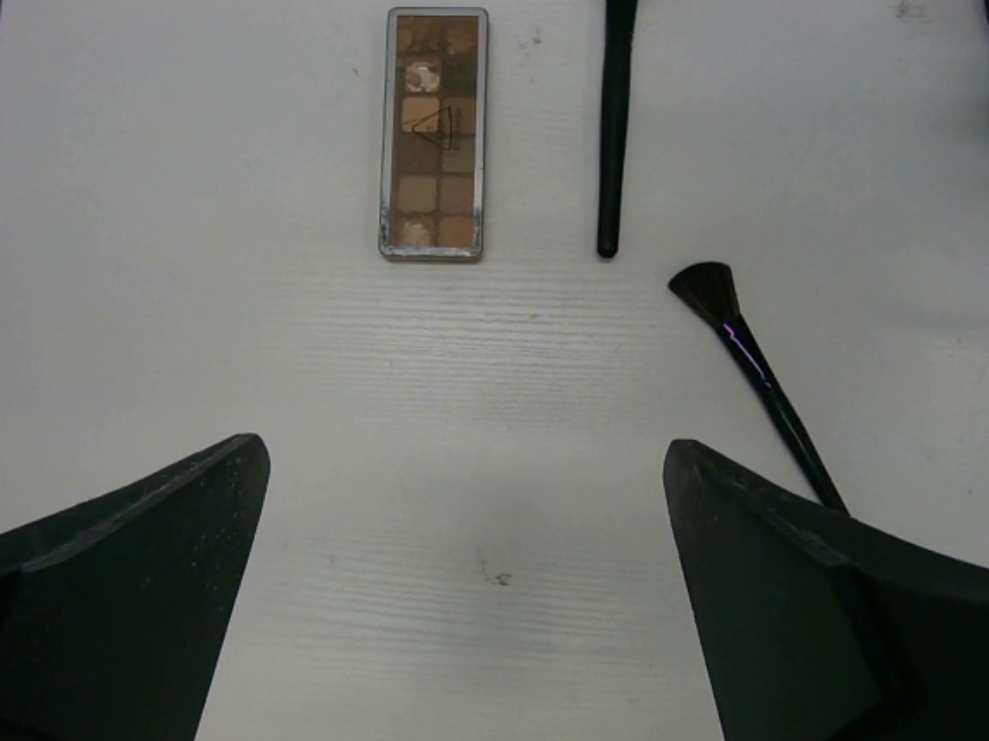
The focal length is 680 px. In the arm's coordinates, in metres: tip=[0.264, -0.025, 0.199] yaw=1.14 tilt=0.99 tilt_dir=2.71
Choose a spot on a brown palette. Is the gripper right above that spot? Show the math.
Brown palette: at (437, 135)
Where the gripper would land: (481, 447)
Error right in the picture ≈ -0.022 m
Error up in the picture ≈ 0.155 m
Picture right, in the arm's axes = (cos(yaw), sin(yaw)) = (cos(1.14), sin(1.14)) = (0.418, 0.909)
Picture up, in the arm's axes = (-sin(yaw), cos(yaw)) = (-0.909, 0.418)
Move = error right · picture right + error up · picture up = -0.022 · (0.418, 0.909) + 0.155 · (-0.909, 0.418) = (-0.150, 0.045) m
Goal = tip + move = (0.264, -0.025) + (-0.150, 0.045) = (0.114, 0.020) m
Distance to move = √((-0.150)² + 0.045²) = 0.157 m
Lined up (within 0.02 m)? 0.157 ≥ 0.02, so no
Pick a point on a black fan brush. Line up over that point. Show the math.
Black fan brush: at (617, 103)
Where the gripper would land: (481, 447)
Error right in the picture ≈ 0.068 m
Error up in the picture ≈ 0.170 m
Picture right, in the arm's axes = (cos(yaw), sin(yaw)) = (cos(1.14), sin(1.14)) = (0.418, 0.909)
Picture up, in the arm's axes = (-sin(yaw), cos(yaw)) = (-0.909, 0.418)
Move = error right · picture right + error up · picture up = 0.068 · (0.418, 0.909) + 0.170 · (-0.909, 0.418) = (-0.126, 0.133) m
Goal = tip + move = (0.264, -0.025) + (-0.126, 0.133) = (0.138, 0.108) m
Distance to move = √((-0.126)² + 0.133²) = 0.183 m
Lined up to begin with (within 0.02 m)? 0.183 ≥ 0.02, so no
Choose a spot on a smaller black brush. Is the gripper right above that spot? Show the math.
Smaller black brush: at (757, 381)
Where the gripper would land: (481, 447)
Error right in the picture ≈ 0.134 m
Error up in the picture ≈ 0.032 m
Picture right, in the arm's axes = (cos(yaw), sin(yaw)) = (cos(1.14), sin(1.14)) = (0.418, 0.909)
Picture up, in the arm's axes = (-sin(yaw), cos(yaw)) = (-0.909, 0.418)
Move = error right · picture right + error up · picture up = 0.134 · (0.418, 0.909) + 0.032 · (-0.909, 0.418) = (0.027, 0.135) m
Goal = tip + move = (0.264, -0.025) + (0.027, 0.135) = (0.291, 0.110) m
Distance to move = √(0.027² + 0.135²) = 0.138 m
Lined up (within 0.02 m)? 0.138 ≥ 0.02, so no
